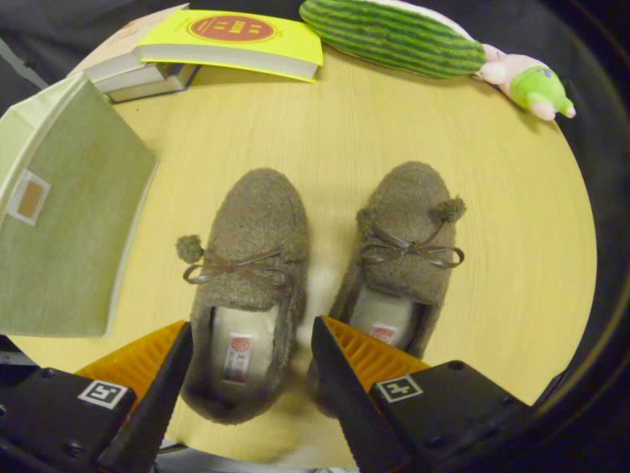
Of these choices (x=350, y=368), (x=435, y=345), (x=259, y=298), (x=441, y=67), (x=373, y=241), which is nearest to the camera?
(x=350, y=368)

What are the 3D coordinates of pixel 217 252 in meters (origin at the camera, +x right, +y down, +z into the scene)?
(-0.063, 0.013, 0.168)

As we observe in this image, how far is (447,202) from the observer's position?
0.168 metres

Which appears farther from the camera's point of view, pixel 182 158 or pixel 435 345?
pixel 182 158

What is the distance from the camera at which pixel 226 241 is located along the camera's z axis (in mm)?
171

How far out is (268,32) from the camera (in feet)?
0.984

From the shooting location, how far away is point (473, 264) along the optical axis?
0.241m

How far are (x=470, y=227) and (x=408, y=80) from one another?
0.283 metres

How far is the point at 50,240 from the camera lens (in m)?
0.148

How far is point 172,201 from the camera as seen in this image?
275mm

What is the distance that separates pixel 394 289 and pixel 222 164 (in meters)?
0.243

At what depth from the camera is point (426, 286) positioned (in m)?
0.159

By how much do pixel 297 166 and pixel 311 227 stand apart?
84 millimetres

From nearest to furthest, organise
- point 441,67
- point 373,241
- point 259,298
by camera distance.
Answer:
point 259,298
point 373,241
point 441,67

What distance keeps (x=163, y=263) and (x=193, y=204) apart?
0.081 m

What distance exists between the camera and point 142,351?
9.2 centimetres

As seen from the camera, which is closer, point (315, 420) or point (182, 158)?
point (315, 420)

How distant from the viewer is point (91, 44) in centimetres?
35.6

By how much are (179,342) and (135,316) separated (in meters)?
0.175

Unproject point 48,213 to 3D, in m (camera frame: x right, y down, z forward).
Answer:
(-0.217, -0.020, 0.141)

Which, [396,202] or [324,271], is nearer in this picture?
[396,202]

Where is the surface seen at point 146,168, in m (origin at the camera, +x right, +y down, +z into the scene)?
(-0.206, -0.098, 0.277)

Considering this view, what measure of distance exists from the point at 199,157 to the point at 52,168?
7.19 inches
